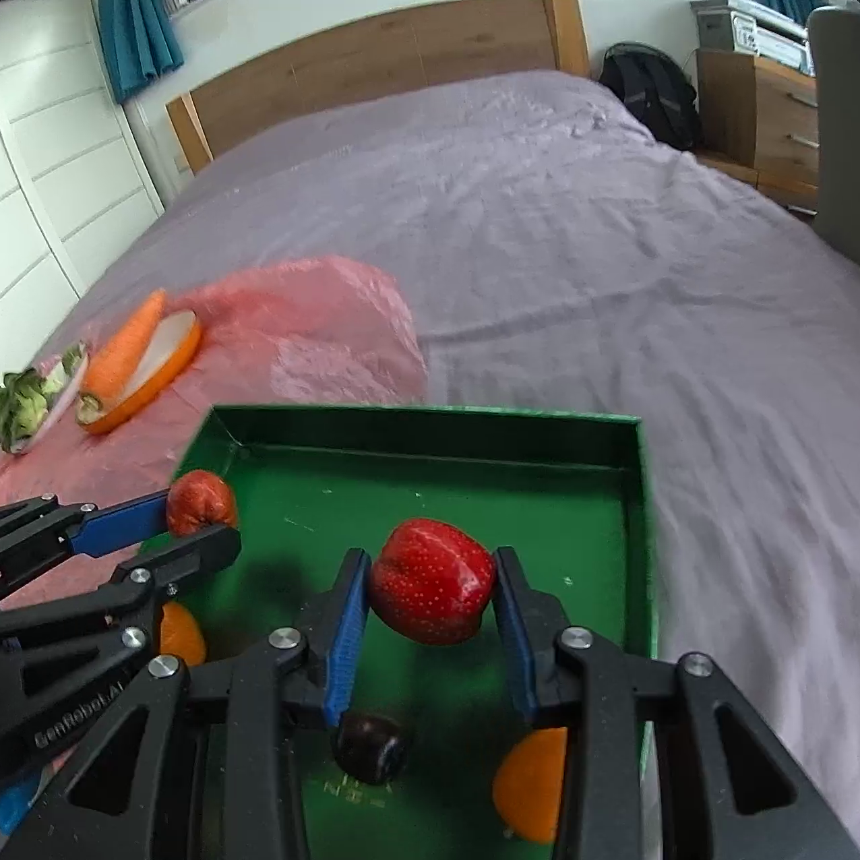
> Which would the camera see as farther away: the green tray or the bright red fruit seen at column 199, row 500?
green tray
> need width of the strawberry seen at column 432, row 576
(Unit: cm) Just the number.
3.2
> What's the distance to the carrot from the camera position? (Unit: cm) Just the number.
31.2
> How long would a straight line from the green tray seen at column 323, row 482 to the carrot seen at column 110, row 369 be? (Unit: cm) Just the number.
29.6
